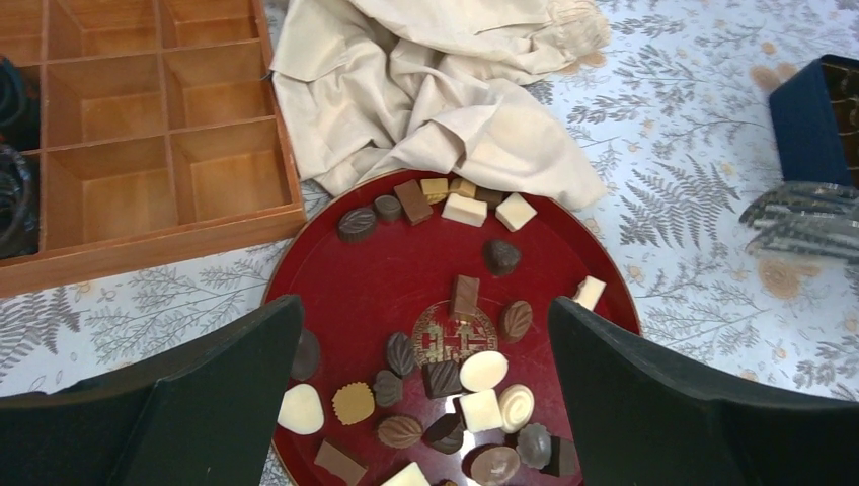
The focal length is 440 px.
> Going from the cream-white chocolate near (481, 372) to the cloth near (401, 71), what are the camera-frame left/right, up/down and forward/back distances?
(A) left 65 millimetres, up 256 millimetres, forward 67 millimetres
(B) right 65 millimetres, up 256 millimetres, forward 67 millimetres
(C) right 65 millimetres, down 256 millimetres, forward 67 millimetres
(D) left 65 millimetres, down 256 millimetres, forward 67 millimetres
A
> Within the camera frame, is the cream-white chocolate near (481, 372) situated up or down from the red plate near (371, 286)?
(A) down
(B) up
A
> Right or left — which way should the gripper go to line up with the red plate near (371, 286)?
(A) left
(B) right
A
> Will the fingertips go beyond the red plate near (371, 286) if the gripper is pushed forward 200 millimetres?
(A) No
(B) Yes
B
